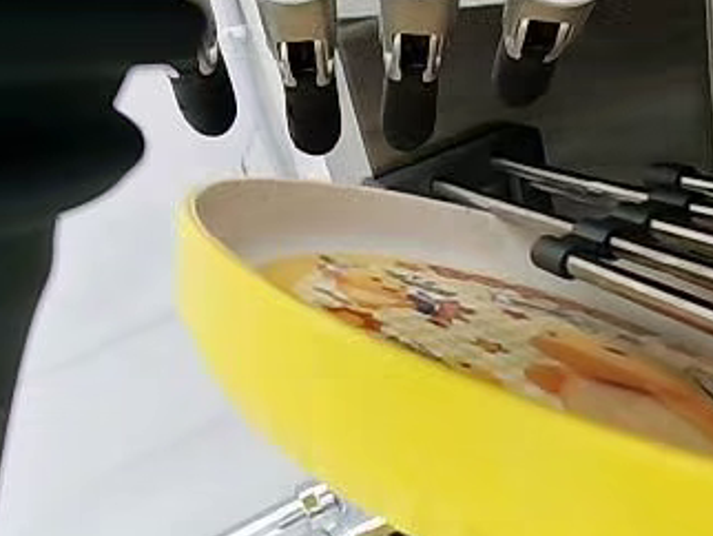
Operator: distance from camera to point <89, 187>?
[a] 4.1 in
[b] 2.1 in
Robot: b
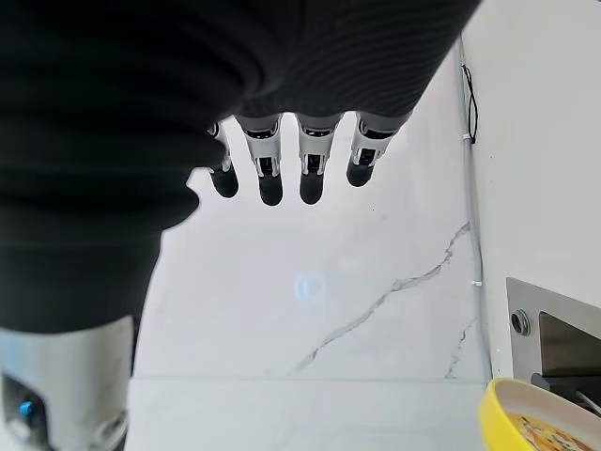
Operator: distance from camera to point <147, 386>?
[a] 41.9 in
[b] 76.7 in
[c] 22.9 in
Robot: c
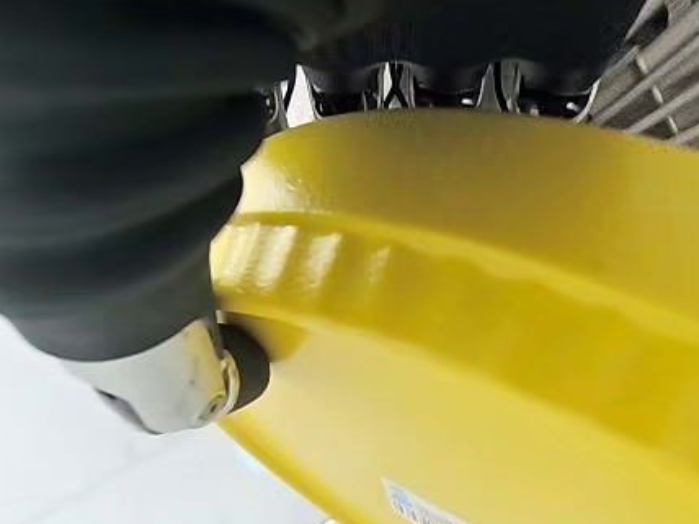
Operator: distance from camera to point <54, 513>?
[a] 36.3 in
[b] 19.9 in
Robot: b
